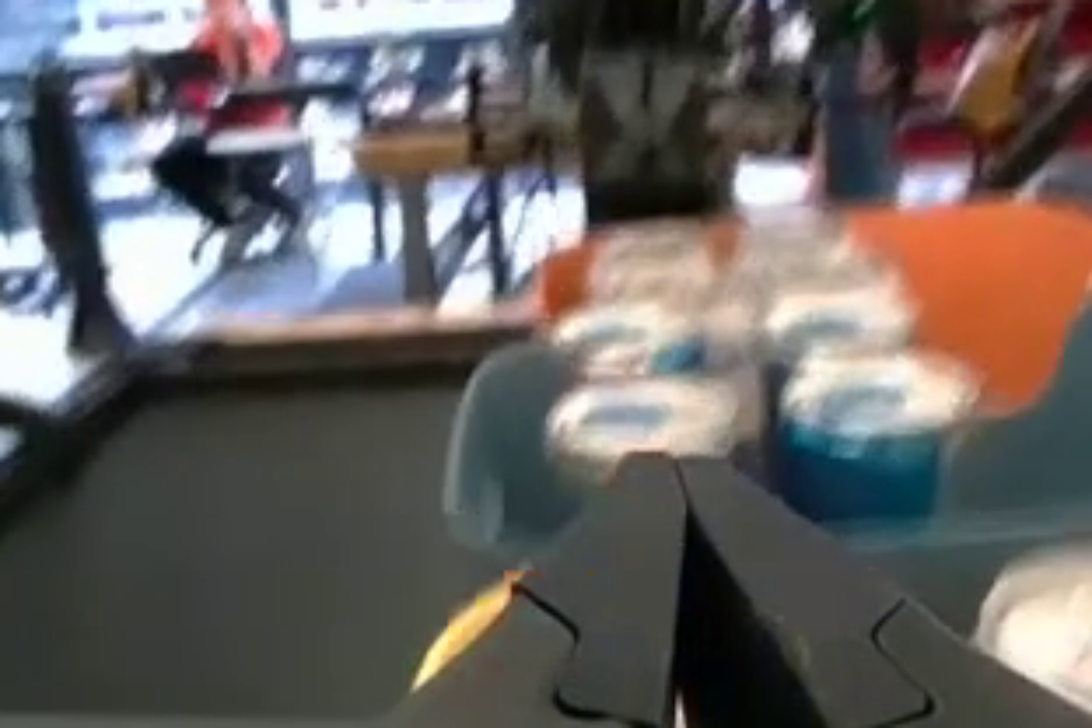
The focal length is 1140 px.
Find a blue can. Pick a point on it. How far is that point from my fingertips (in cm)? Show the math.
Where the fingertips would meet: pixel (676, 514), depth ≈ 11.0 cm
Blue can: pixel (876, 411), depth ≈ 28.0 cm
Ahead = object depth - fingertip depth = 28.0 - 11.0 = 17.0 cm
Right of the fingertips ≈ 6.5 cm
Down from the fingertips ≈ 0.4 cm
Distance = sqrt(ahead^2 + right^2 + down^2) = sqrt(17.0^2 + 6.5^2 + 0.4^2) = 18.2 cm
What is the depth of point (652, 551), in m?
0.08
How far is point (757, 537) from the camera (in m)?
0.09
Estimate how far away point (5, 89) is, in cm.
415.2
